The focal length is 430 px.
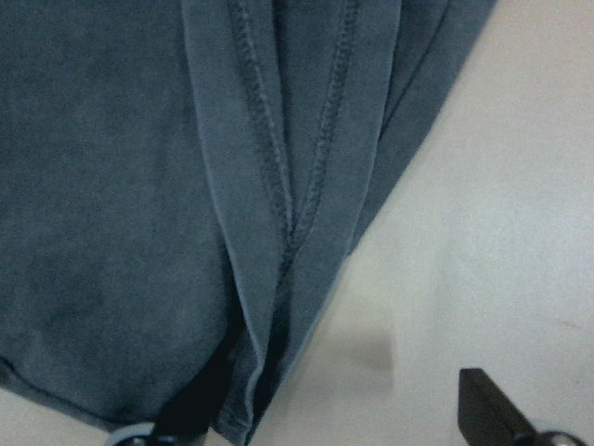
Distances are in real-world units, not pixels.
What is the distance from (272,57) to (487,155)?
10.1 centimetres

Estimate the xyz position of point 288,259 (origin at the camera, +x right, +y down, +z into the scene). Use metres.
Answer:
(-0.004, 0.015, 0.165)

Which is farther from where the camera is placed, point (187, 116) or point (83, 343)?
point (187, 116)

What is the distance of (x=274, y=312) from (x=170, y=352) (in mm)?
39

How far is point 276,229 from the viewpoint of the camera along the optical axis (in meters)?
0.164

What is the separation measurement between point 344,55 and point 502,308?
12.4cm

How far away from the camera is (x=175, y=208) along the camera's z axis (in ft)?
0.540

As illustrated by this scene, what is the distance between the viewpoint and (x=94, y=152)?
162 mm

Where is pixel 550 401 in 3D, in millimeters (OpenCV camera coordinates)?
(106, 76, 179)

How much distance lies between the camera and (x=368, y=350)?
0.175 m

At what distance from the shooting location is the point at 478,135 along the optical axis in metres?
0.189

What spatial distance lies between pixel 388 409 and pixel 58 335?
127mm

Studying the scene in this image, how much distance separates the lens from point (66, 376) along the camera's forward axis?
0.146m

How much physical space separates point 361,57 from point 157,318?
13.1 cm

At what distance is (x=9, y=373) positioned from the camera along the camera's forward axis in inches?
5.63

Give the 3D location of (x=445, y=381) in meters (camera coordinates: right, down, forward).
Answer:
(0.061, 0.066, 0.177)

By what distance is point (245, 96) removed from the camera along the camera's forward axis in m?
0.166

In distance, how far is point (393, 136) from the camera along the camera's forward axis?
0.181 metres

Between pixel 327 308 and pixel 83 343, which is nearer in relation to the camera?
pixel 83 343

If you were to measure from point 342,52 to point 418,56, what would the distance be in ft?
0.118
